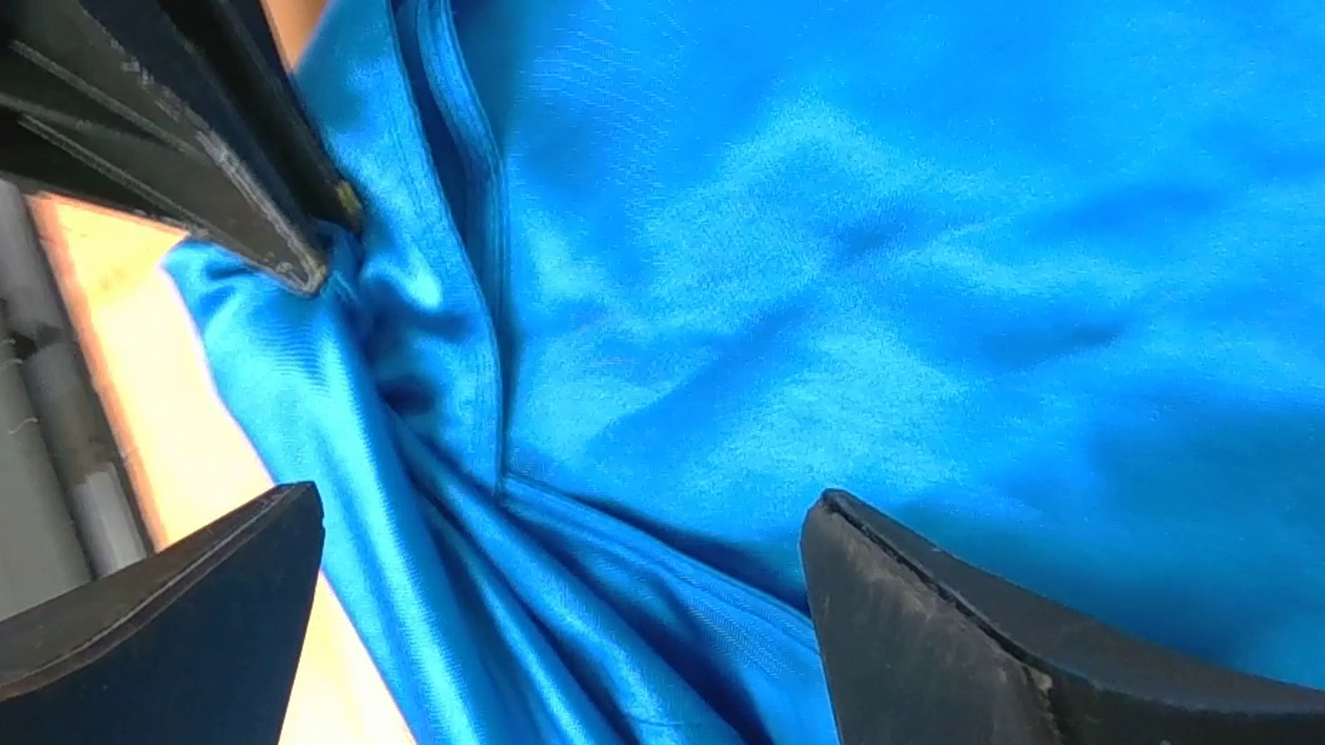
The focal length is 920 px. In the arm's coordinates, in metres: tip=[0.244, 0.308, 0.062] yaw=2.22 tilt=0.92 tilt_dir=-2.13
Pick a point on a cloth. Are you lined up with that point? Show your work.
Cloth: pixel (930, 200)
Where the gripper would land if it went straight down: (656, 474)
Gap right in the picture ≈ 0.053 m
Gap up in the picture ≈ 0.052 m
Picture right, in the arm's axes = (cos(yaw), sin(yaw)) = (cos(2.22), sin(2.22)) = (-0.605, 0.797)
Picture up, in the arm's axes = (-sin(yaw), cos(yaw)) = (-0.797, -0.605)
Move = gap right × picture right + gap up × picture up = 0.053 × (-0.605, 0.797) + 0.052 × (-0.797, -0.605) = (-0.074, 0.011) m
Target = tip + move = (0.244, 0.308) + (-0.074, 0.011) = (0.170, 0.319) m
Distance to move = √((-0.074)² + 0.011²) = 0.075 m
Lined up (within 0.02 m)? 0.075 ≥ 0.02, so no
